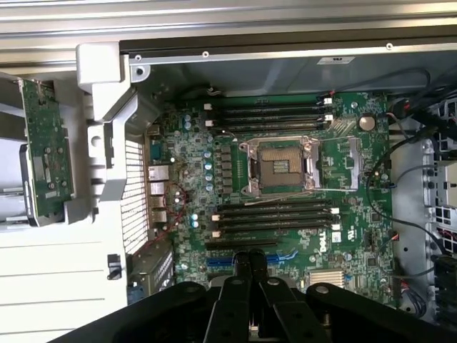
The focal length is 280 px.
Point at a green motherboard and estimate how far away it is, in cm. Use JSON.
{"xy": [315, 225], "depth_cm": 35.8}
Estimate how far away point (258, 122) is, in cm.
35.6
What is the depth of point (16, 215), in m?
0.365
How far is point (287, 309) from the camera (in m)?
0.085
